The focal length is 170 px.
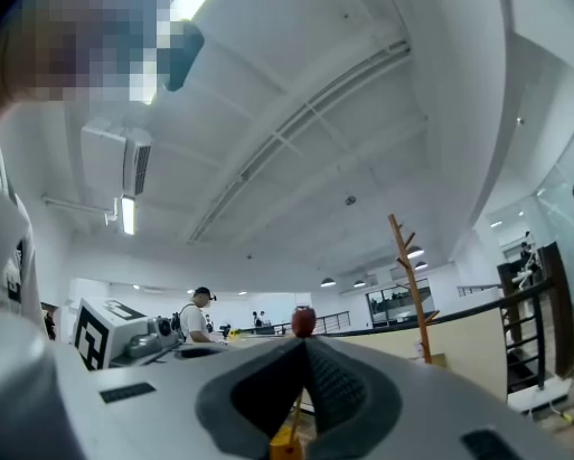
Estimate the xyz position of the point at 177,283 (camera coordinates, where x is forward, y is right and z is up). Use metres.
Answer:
(4.064, -2.999, -1.375)

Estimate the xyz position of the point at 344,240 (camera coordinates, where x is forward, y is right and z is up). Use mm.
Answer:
(5555, 1950, -327)

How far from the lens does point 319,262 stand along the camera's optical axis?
21.162ft

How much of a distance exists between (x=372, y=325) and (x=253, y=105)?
7.94 m

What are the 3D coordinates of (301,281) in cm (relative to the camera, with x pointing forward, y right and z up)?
(597.2, 51.8, -188.8)

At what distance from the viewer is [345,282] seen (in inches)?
258.46

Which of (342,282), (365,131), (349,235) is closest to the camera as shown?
(365,131)

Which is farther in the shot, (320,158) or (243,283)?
(243,283)

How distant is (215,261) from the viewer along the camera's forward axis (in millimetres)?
4746

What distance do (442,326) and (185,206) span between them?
436.0 centimetres

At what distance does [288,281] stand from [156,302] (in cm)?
489.9

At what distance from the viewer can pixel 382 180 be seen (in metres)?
3.32

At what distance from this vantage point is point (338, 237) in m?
5.40

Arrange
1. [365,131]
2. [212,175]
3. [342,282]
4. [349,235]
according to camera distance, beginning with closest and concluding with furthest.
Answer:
[365,131]
[212,175]
[349,235]
[342,282]

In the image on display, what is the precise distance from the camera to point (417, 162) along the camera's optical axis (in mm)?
2843

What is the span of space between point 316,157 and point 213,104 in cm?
175.1

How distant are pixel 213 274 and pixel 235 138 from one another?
147.42 inches

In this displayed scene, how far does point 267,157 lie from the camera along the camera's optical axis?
96.38 inches

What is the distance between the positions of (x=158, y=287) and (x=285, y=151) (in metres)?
4.48

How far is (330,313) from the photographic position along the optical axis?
6120mm

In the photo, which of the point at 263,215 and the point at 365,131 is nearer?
the point at 365,131

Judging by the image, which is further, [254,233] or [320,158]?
[254,233]

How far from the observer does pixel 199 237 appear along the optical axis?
424.6cm
